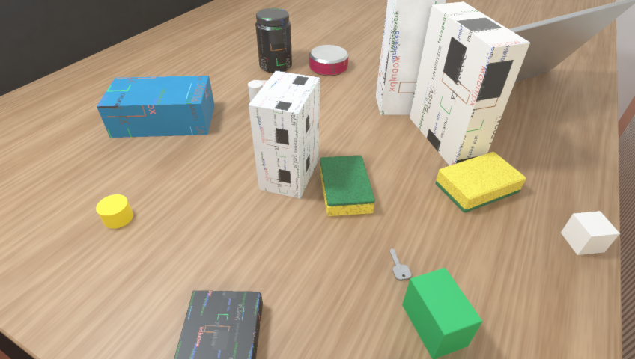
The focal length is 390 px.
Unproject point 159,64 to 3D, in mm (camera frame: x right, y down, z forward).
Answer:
(-349, -255, 875)

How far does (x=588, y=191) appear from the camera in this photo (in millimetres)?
590

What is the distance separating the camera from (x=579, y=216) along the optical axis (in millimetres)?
502

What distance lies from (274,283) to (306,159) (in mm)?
180

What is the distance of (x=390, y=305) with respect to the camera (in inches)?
17.67

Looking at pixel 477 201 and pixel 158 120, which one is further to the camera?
pixel 158 120

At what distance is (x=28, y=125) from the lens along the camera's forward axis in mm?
701

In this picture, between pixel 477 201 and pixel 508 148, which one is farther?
pixel 508 148

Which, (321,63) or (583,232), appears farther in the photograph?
(321,63)

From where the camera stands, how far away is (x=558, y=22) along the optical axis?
2.043 ft

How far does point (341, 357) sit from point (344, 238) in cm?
15.7

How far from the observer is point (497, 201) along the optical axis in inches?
22.54

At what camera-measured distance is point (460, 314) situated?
382mm

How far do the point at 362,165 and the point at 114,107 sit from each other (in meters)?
0.409

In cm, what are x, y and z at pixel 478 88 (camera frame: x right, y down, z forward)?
(21.5, -12.1, 52.5)

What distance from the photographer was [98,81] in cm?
81.6

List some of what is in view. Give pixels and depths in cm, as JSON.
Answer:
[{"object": "block", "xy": [589, 232], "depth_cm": 48.2}, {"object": "key", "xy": [399, 268], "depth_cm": 48.1}, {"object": "can", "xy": [329, 60], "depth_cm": 82.3}]

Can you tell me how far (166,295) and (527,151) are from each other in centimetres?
59.2
